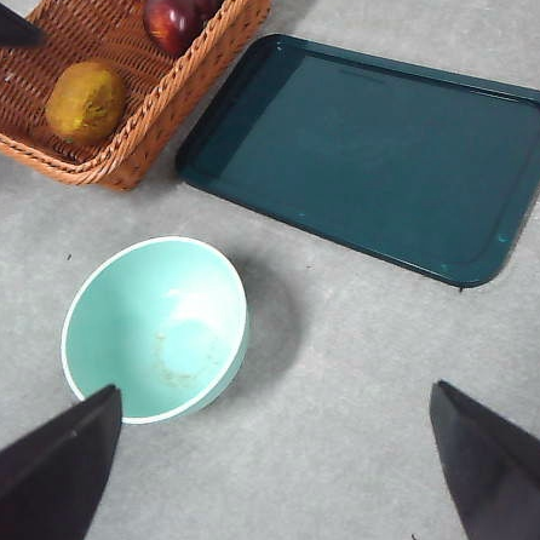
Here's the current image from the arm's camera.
Work out how much the end effector should move sideways and vertically to point at the dark teal tray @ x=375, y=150. I need it in inches.
3.0 inches to the right, 0.3 inches up
If the end effector travels 23 inches straight along where it's pointed, does it stop short of the dark teal tray? Reply YES or NO.
NO
